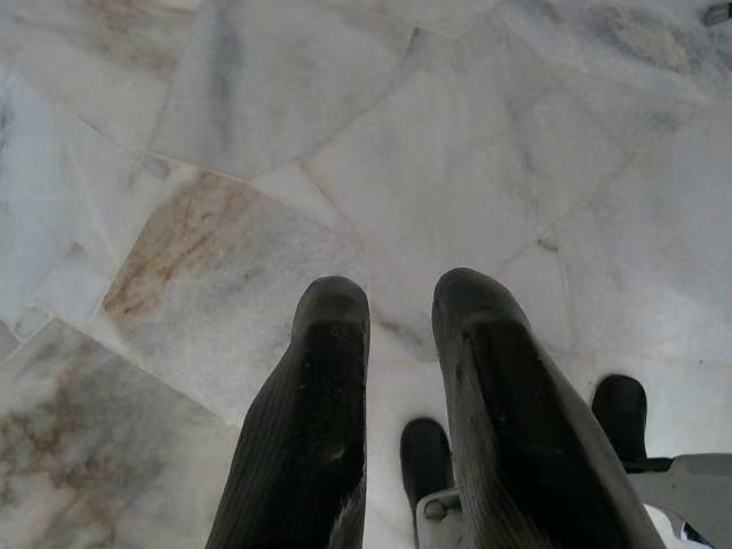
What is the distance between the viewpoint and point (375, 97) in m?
0.70

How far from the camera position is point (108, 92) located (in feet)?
2.40

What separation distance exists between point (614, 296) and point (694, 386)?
0.16 metres

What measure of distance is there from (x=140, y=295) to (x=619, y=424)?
700mm

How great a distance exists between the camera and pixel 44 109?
73.8 centimetres

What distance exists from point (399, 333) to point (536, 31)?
50.6cm

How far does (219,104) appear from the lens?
2.357 feet

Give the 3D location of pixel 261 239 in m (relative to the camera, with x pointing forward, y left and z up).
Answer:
(0.692, 0.158, 0.054)

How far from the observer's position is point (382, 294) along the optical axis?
0.67 metres

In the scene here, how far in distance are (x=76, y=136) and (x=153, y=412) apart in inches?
17.63

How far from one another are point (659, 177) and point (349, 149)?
0.46 metres

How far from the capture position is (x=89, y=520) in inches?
26.41

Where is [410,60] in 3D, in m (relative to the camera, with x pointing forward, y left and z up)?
(0.708, -0.066, 0.332)

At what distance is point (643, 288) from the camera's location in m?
0.66

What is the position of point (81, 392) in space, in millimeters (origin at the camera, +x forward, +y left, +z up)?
(688, 425, -174)

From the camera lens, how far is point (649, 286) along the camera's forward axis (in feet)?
2.16

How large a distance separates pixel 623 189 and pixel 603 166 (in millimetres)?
45

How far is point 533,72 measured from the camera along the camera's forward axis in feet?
2.28
